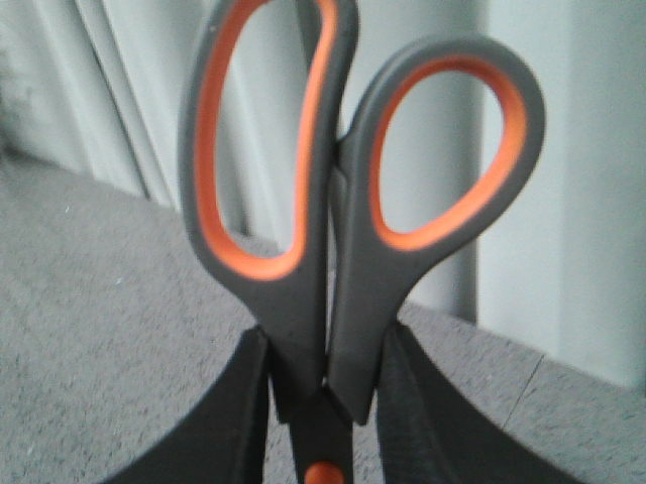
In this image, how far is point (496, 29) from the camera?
0.303m

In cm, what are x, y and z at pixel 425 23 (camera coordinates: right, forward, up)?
(6.9, 34.8, 14.5)

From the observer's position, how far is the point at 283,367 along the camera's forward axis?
107mm

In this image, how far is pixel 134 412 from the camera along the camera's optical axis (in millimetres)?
384

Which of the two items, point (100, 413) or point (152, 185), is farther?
point (152, 185)

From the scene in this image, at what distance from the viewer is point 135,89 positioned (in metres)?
0.574

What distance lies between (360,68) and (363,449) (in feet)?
0.905

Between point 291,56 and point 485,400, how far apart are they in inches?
12.41

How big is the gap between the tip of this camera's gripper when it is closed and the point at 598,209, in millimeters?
262

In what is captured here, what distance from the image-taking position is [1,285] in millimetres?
550

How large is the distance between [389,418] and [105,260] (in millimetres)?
547

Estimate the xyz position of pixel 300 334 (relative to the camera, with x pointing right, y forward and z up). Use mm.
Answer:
(-6, 106, -22)

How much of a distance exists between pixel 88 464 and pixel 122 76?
0.424 m

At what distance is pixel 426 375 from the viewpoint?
0.088 meters

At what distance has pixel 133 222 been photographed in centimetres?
64.6

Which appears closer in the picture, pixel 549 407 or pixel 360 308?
pixel 360 308

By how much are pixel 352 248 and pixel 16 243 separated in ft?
2.159

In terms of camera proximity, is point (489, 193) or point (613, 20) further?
point (613, 20)

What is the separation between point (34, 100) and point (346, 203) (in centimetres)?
83.8

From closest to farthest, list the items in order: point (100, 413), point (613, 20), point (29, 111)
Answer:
point (613, 20)
point (100, 413)
point (29, 111)

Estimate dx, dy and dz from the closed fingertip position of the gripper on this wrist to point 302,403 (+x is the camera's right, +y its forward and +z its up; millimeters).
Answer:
(-6, -7, -7)

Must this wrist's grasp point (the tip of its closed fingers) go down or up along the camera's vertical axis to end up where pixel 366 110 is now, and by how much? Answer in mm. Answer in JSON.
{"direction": "up", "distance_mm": 56}

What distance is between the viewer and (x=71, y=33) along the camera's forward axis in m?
0.599

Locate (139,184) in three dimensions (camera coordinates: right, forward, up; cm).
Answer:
(-26.5, 70.5, 6.8)

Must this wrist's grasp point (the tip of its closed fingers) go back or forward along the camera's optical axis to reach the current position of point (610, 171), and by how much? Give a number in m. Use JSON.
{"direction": "forward", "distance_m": 0.181}

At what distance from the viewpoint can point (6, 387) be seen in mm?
418

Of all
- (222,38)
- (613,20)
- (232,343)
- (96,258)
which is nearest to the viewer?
(222,38)
